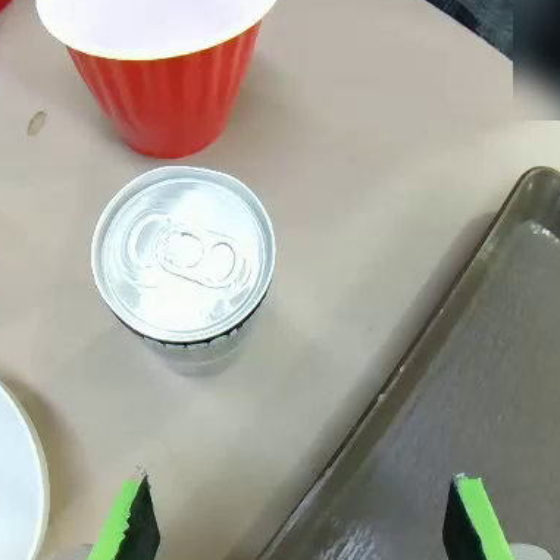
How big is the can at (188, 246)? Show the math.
Physical size ≈ 4.9 cm
Edge pixels: (135, 332), (232, 176)
Size in the image = sqrt((232 - 135)^2 + (332 - 176)^2) = 184 px
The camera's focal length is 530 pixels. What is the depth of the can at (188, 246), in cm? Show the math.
Depth = focal length * physical size / size in the image = 530 * 4.9 / 184 = 14.1 cm
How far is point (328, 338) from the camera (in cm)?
25.7
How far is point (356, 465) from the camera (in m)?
0.246
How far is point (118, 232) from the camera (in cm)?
13.6
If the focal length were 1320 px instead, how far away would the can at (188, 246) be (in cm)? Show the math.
Depth = focal length * physical size / size in the image = 1320 * 4.9 / 184 = 35.2 cm
